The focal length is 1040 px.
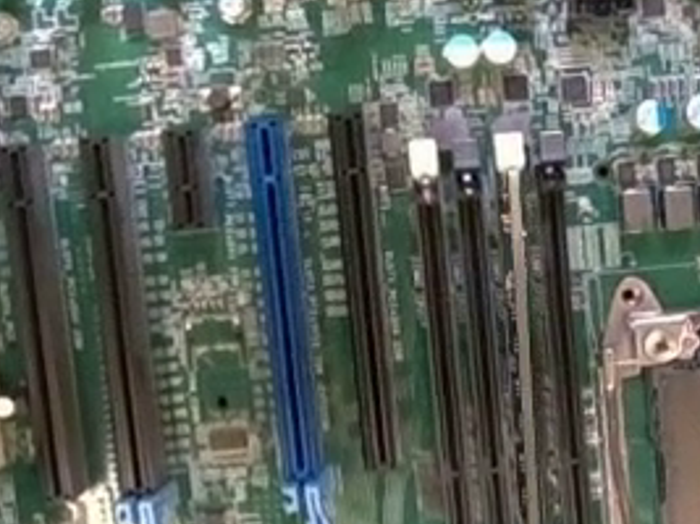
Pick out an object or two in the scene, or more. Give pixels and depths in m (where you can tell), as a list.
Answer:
- motherboard [224,113]: 0.269 m
- ram [523,402]

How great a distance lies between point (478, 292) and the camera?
10.27 inches

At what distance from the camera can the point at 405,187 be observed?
266 mm

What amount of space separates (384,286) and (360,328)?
0.044ft

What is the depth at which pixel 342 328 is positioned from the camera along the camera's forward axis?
0.269m

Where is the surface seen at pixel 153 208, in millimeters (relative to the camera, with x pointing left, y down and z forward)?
(50, -14, 272)

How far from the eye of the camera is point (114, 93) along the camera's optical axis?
271 mm

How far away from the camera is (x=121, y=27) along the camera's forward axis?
269 mm

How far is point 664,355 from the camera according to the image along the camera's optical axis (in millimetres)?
257

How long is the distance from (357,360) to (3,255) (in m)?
0.095

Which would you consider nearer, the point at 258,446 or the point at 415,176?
the point at 415,176

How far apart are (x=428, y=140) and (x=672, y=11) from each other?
0.073 m

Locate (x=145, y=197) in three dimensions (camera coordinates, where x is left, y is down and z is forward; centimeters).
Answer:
(5.2, -1.6, 27.2)

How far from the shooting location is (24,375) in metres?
0.276

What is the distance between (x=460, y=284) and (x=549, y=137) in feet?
0.149

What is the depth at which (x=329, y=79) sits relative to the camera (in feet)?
0.873
